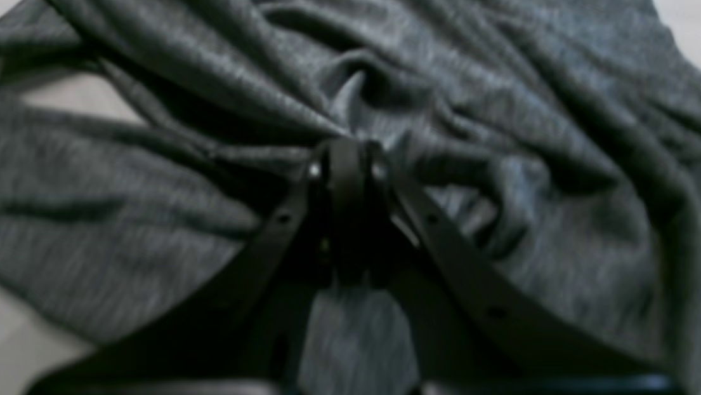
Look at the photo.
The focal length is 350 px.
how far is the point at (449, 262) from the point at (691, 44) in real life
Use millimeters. 280
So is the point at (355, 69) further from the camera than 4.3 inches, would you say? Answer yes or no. yes
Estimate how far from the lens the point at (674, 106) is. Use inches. 7.0
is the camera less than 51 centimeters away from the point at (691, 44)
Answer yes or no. yes
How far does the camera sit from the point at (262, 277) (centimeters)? 6.6
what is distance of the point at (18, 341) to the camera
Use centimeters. 13.8
